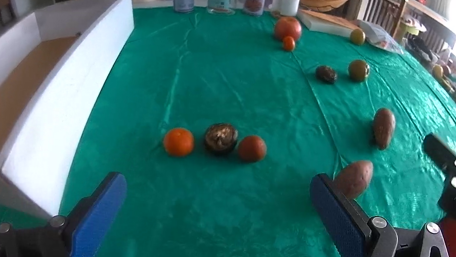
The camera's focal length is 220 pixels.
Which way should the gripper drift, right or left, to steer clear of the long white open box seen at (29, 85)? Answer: right
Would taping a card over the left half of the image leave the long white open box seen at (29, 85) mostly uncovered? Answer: no
